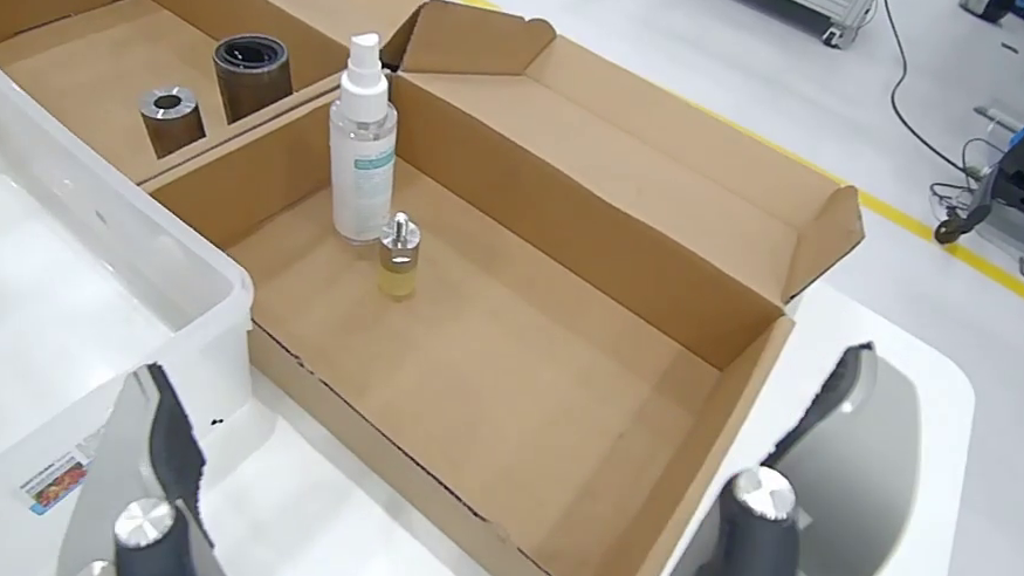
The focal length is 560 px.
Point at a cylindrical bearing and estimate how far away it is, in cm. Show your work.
Position in the image: (173, 117)
Edge pixels: (146, 128), (199, 110)
Size in the image = sqrt((199 - 146)**2 + (128 - 110)**2) = 56 px
Physical size ~ 3.7 cm
Depth = focal length * physical size / size in the image = 560 * 3.7 / 56 = 37.0 cm
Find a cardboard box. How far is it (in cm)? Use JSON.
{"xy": [569, 375], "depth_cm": 36.1}
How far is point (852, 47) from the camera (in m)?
2.58
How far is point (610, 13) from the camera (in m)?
2.32
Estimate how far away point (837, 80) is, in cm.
230.6
